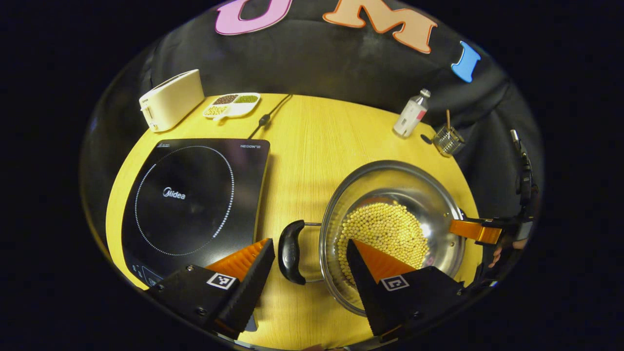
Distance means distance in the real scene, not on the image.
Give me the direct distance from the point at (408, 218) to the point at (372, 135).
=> 25.6 cm
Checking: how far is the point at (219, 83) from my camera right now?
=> 36.7 cm
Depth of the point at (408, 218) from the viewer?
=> 23.9 cm
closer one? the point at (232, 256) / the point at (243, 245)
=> The point at (232, 256)
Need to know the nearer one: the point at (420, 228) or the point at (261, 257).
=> The point at (261, 257)
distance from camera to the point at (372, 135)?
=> 37.9 cm
